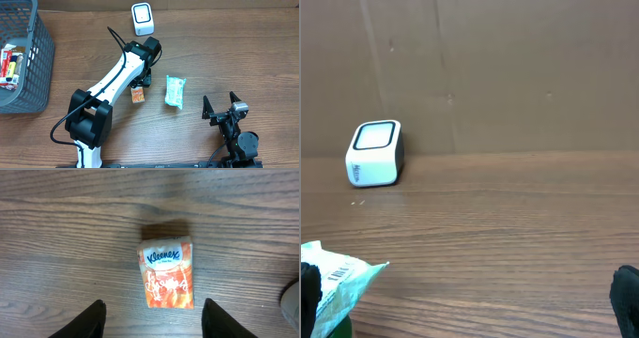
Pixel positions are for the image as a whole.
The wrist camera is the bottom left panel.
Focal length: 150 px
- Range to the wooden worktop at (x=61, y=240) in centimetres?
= 18.4
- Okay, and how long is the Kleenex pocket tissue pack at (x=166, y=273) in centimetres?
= 7.1
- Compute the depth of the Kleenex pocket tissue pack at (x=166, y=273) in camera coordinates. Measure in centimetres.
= 14.4
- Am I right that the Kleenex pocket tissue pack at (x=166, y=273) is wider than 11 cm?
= no
